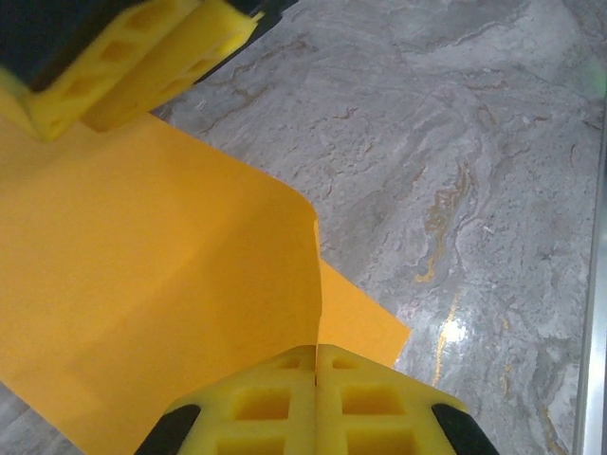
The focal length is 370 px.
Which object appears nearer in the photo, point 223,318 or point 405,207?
point 223,318

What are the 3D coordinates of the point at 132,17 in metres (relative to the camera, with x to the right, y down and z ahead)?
(-0.032, -0.038, 0.066)

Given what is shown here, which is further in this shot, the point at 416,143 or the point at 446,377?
the point at 416,143

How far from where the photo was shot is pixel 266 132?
172 mm

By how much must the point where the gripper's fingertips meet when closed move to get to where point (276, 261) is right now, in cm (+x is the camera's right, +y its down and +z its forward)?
(-1.3, -2.2, 4.9)

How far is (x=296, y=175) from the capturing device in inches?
6.55

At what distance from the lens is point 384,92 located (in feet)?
0.670

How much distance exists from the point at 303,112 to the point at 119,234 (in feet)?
0.334

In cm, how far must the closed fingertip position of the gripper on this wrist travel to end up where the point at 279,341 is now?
3.8

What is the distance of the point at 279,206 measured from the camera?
0.154 metres

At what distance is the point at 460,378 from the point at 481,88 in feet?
0.572

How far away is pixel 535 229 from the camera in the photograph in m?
0.192

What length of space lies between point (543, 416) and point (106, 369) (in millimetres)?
166

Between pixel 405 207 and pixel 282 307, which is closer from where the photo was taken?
pixel 282 307

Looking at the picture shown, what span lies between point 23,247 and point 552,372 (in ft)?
0.695

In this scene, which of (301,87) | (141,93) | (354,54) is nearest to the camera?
(141,93)

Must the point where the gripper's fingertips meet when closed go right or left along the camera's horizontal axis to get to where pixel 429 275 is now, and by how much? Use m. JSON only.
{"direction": "right", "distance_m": 0.052}

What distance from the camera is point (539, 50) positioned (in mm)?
266

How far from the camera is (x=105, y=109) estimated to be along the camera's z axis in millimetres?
117

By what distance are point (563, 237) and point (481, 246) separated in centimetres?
5.6

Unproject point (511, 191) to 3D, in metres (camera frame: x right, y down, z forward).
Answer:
(0.110, -0.019, 0.199)

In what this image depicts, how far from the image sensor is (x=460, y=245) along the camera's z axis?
0.175 metres

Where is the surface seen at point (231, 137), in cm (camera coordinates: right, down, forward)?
(-3.4, -4.0, 16.6)

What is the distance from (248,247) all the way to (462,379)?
0.100 m

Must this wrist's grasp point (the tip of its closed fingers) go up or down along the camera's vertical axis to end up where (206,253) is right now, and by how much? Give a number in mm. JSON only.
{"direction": "up", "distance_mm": 26}

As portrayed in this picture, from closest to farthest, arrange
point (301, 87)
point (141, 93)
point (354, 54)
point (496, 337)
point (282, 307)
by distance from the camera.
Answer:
point (141, 93)
point (282, 307)
point (496, 337)
point (301, 87)
point (354, 54)

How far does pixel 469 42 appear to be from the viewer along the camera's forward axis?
24.6cm
